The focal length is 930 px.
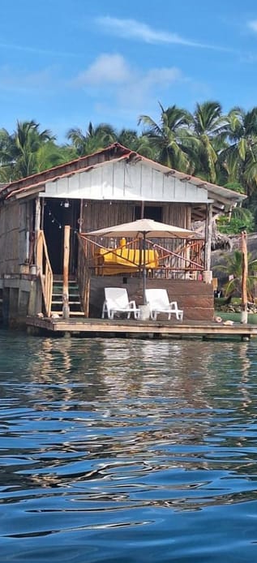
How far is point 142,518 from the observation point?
4.82 meters

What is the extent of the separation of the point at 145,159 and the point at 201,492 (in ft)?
68.7

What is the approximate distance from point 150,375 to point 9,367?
7.70ft

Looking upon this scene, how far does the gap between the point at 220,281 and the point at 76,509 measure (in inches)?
1608

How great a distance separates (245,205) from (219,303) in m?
13.7

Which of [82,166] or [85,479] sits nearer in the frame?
[85,479]

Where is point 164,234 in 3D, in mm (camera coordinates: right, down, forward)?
(884, -1155, 23096)

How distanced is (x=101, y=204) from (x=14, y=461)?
2083cm

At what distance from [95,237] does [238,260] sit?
1471 cm

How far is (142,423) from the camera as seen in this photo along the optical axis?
8.30 metres

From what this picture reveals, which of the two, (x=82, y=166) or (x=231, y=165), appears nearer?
(x=82, y=166)

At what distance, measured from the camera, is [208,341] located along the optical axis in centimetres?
2154

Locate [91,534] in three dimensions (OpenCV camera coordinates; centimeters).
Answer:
(-18, 121, 452)

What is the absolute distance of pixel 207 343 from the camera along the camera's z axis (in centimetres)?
2068

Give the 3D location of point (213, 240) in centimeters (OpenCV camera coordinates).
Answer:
(372, -179, 4067)

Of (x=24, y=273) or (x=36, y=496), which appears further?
(x=24, y=273)

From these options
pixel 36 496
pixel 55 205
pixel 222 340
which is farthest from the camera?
pixel 55 205

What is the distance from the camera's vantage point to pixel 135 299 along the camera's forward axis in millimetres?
24123

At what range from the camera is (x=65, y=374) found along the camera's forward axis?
13137 millimetres

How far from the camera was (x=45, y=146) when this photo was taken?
46.8 metres

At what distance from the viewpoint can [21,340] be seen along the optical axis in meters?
20.6

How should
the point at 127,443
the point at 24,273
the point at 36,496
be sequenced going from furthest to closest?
the point at 24,273
the point at 127,443
the point at 36,496

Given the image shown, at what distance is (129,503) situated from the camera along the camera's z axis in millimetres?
5174
